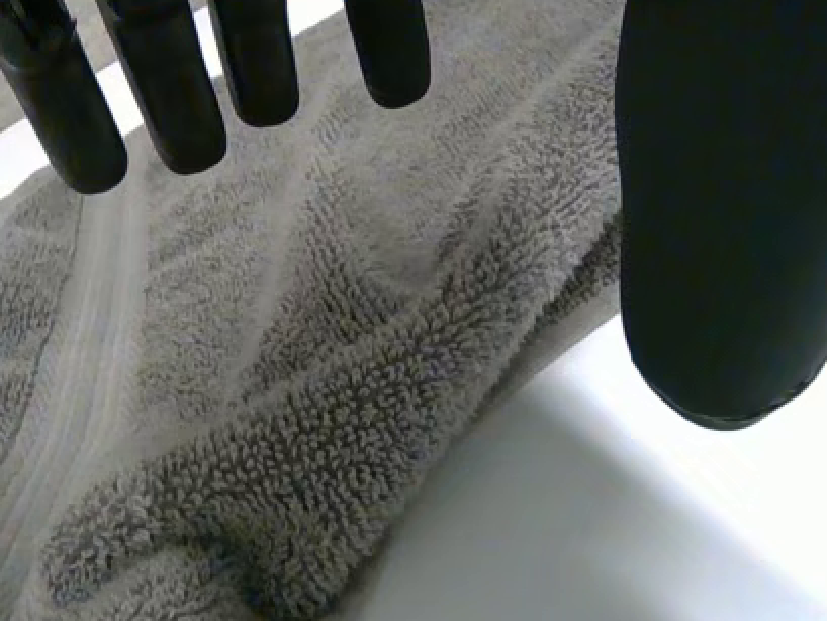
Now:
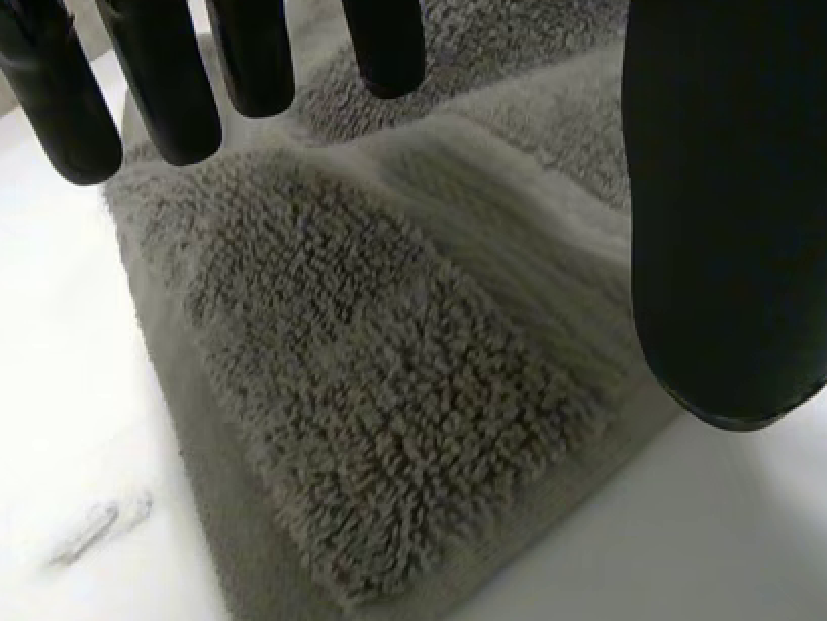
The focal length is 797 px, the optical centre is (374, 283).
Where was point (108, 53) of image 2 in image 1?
out of view
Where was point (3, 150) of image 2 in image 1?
out of view
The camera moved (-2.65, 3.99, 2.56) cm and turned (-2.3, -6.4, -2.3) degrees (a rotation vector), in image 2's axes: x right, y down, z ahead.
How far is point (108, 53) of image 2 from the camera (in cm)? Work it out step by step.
In image 1: out of view, so can't triangulate
Depth ≈ 64.4 cm
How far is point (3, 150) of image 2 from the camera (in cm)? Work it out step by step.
In image 1: out of view, so can't triangulate
Depth ≈ 54.3 cm
